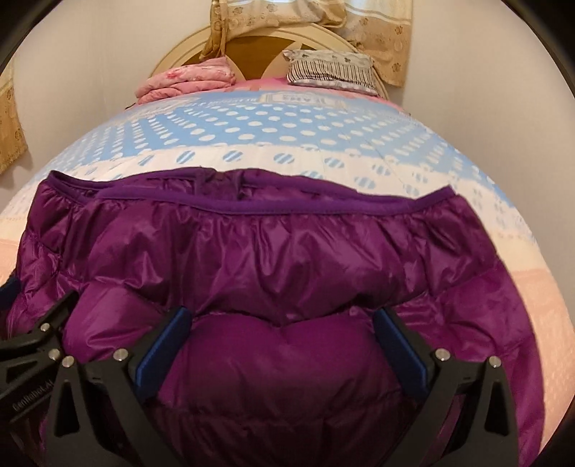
Is distance camera to the point at 356,245 smaller than 0.3 meters? Yep.
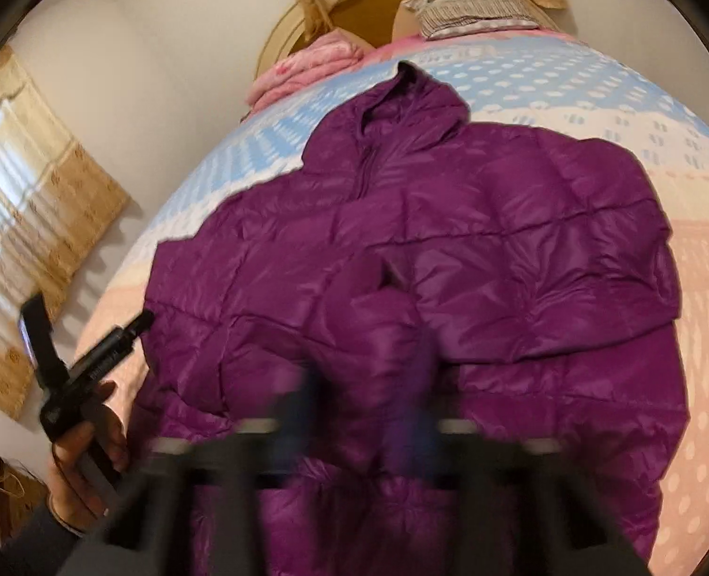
Is distance camera to the point at 285,197 smaller than 0.7 meters? Yep.
